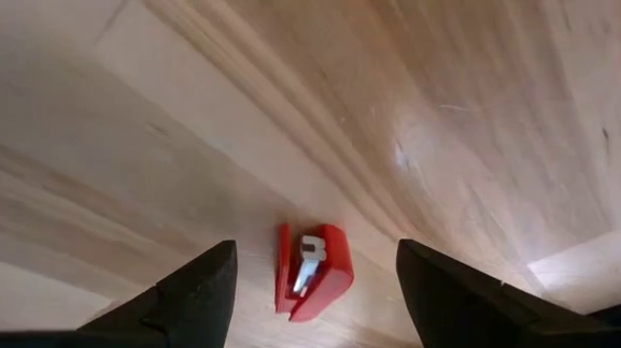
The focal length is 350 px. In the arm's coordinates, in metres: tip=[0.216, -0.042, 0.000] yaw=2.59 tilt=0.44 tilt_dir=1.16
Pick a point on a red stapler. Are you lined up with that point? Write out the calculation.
Red stapler: pixel (315, 275)
Where the gripper would land: (322, 249)
Error right in the image ~ -0.002 m
Error up in the image ~ -0.010 m
Image right, in the arm's axes = (cos(yaw), sin(yaw)) = (cos(2.59), sin(2.59)) = (-0.852, 0.524)
Image up, in the arm's axes = (-sin(yaw), cos(yaw)) = (-0.524, -0.852)
Move = error right * image right + error up * image up = -0.002 * (-0.852, 0.524) + (-0.010) * (-0.524, -0.852) = (0.007, 0.007) m
New position = tip + move = (0.216, -0.042) + (0.007, 0.007) = (0.223, -0.035) m
Distance to move = sqrt(0.007**2 + 0.007**2) = 0.010 m
Lined up (within 0.02 m)? 0.010 < 0.02, so yes
